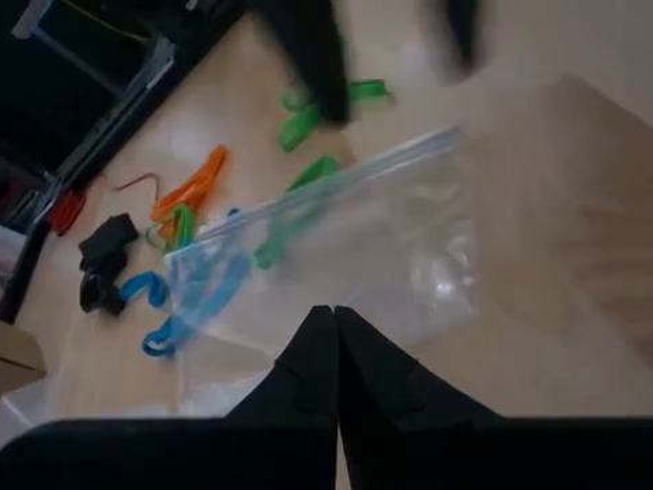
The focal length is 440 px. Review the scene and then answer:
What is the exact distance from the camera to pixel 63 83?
3771mm

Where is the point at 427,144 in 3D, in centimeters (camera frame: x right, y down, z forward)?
(4.4, -4.3, 19.4)

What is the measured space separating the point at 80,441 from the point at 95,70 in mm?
2891

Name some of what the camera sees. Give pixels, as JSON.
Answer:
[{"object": "clear zip bag", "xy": [407, 233]}]

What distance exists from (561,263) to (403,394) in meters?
0.091

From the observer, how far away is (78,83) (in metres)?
3.801

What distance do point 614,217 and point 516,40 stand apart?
99 mm

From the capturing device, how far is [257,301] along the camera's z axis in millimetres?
218

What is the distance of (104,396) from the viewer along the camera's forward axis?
0.273m

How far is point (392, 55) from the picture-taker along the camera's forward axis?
24.8cm

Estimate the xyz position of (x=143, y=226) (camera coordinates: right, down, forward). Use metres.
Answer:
(-0.159, -0.016, 0.373)

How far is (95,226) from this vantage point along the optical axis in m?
0.475

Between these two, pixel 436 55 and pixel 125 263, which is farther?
pixel 125 263

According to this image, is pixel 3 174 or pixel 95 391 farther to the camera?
pixel 3 174

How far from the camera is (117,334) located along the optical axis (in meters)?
0.305

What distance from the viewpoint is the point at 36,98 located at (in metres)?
3.781

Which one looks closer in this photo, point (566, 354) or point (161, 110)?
point (566, 354)

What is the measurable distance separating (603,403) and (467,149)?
0.104 m
